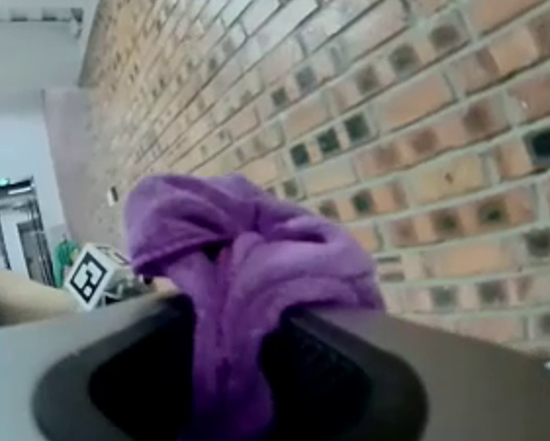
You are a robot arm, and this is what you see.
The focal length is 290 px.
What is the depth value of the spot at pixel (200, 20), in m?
approx. 0.635 m

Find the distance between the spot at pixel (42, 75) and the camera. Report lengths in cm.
approx. 160.4 cm

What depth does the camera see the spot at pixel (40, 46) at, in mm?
approx. 1499 mm

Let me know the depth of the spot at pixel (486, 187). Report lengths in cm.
approx. 35.9 cm

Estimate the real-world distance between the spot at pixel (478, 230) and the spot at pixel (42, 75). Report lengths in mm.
approx. 2567 mm

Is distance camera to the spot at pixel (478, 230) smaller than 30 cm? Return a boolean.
false

